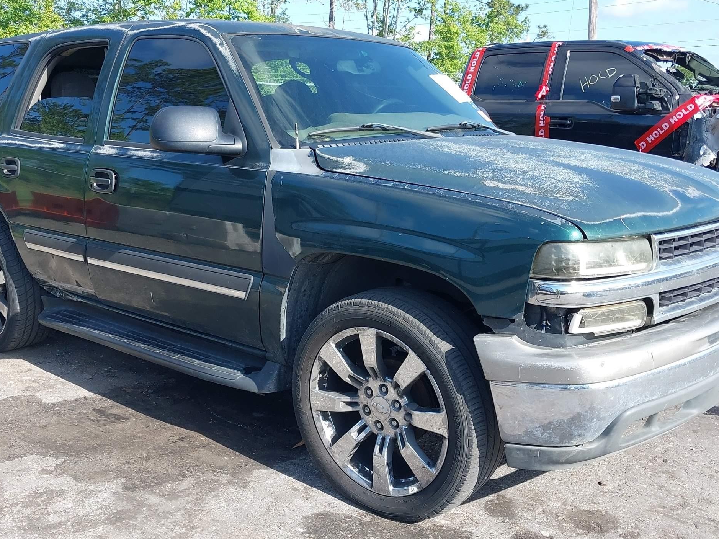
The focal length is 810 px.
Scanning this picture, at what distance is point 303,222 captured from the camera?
3304 millimetres

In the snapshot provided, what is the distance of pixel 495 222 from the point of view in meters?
2.76

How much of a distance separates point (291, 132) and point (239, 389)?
1253 mm

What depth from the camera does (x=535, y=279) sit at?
270 centimetres

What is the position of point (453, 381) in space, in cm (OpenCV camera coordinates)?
(33, 40, 289)

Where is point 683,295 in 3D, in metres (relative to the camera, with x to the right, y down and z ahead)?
(1.21, 0.10, 3.07)

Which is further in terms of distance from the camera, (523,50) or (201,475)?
(523,50)

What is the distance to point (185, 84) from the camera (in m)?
3.96

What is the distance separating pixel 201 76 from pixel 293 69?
455 millimetres

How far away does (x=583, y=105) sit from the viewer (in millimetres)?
8472

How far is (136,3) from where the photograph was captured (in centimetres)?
2491

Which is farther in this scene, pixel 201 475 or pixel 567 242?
pixel 201 475

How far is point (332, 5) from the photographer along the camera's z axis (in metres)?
35.0

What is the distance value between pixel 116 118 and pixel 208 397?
1609 mm

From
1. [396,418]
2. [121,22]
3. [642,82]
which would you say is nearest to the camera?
[396,418]

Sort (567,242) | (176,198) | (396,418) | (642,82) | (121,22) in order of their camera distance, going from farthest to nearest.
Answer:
(642,82), (121,22), (176,198), (396,418), (567,242)

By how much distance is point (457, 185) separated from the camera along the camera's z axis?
300cm

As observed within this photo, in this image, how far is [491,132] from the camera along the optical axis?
4.22m

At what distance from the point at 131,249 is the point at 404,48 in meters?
1.95

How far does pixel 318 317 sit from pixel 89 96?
2105 millimetres

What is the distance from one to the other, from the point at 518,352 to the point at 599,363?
263 mm

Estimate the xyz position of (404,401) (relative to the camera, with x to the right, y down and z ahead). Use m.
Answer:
(0.17, 0.50, 3.11)

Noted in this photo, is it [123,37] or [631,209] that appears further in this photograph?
[123,37]
